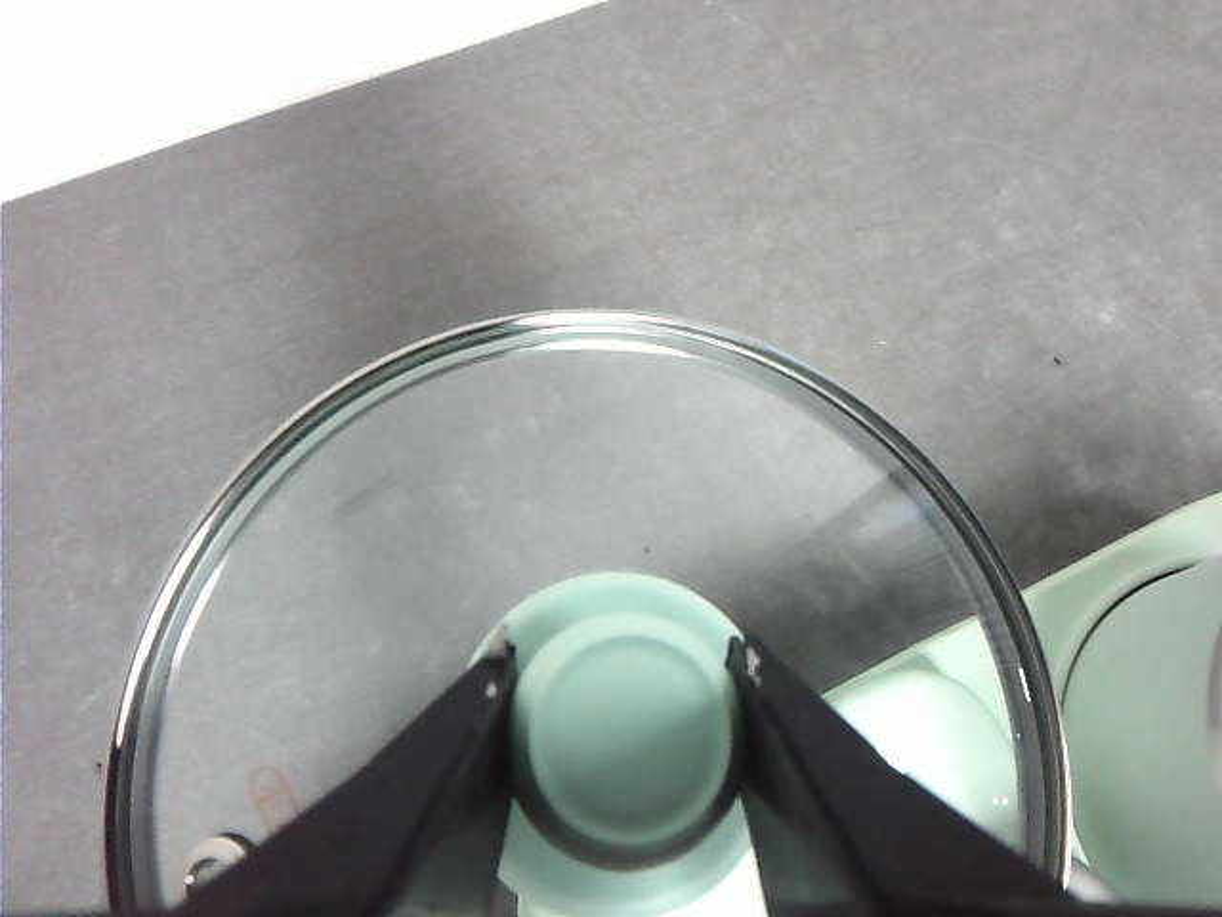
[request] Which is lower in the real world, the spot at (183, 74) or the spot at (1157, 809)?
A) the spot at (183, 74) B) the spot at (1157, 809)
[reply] A
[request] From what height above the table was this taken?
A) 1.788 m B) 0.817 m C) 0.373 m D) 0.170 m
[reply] C
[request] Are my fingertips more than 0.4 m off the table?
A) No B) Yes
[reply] A
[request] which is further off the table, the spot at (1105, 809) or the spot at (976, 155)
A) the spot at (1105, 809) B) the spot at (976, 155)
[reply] A
